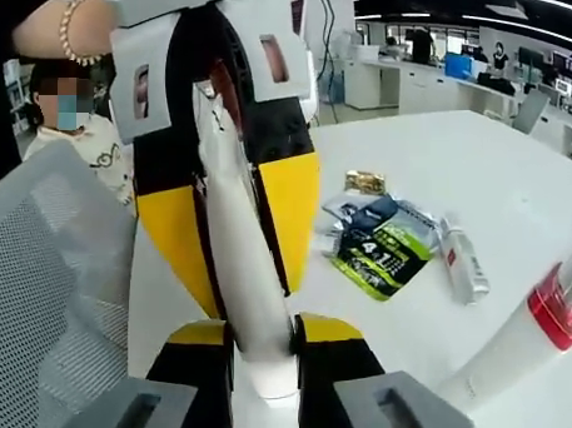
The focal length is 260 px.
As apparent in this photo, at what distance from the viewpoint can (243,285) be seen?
0.08 meters

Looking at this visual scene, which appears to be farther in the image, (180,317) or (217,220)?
(180,317)

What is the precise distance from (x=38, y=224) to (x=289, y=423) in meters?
0.32

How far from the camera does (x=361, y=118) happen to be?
316.9 centimetres

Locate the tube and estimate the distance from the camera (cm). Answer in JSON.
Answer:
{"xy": [244, 263], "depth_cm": 8.1}

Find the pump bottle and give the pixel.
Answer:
(551, 313)

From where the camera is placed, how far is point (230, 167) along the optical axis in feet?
0.26

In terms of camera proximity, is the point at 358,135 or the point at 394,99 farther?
the point at 394,99

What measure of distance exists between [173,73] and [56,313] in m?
0.26

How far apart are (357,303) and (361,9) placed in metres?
5.79

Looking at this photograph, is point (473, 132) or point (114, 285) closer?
point (114, 285)

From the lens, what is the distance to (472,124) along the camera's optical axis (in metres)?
0.69

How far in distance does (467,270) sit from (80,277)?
403 mm

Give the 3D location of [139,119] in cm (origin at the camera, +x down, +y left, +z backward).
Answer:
(-3.5, 5.4, -8.3)

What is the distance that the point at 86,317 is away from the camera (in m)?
0.20

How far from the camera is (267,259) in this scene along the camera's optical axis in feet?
0.28

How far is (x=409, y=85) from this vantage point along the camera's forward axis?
2.45 metres

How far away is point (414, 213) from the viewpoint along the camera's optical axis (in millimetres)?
326

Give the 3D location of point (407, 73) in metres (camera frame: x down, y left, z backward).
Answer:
(-1.541, -1.391, -2.431)
